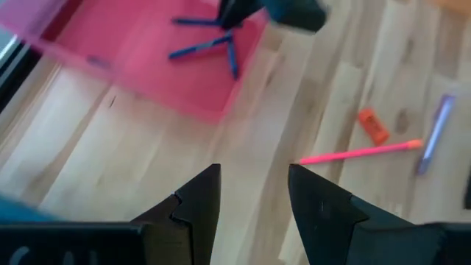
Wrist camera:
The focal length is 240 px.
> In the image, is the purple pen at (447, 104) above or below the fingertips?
above
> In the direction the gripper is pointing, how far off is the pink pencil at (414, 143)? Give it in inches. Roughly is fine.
8 inches
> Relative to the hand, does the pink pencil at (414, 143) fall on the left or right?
right
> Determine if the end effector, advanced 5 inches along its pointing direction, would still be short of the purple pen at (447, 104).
yes
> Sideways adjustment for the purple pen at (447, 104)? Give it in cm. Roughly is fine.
30 centimetres to the right
